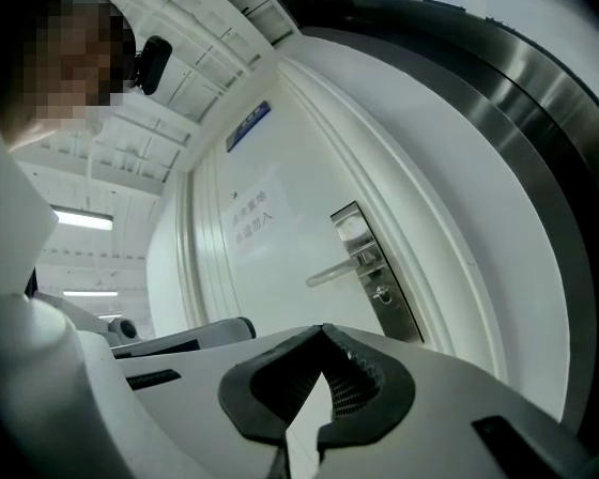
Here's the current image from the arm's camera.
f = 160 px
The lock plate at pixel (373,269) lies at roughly 12 inches from the camera.
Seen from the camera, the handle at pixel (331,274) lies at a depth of 12 inches.
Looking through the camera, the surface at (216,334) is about 4 inches away.
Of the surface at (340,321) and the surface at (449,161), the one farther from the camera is the surface at (340,321).
